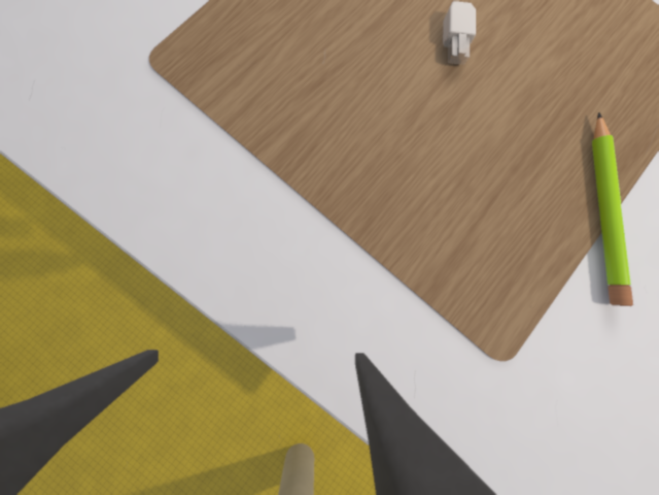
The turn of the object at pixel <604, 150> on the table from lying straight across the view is 87°.
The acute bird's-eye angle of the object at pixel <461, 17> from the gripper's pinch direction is 86°.
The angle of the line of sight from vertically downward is 9°.
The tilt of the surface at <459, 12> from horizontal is 0°.
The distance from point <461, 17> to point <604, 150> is 12.8 centimetres.
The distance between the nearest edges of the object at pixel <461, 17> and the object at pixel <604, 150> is 9.6 centimetres.
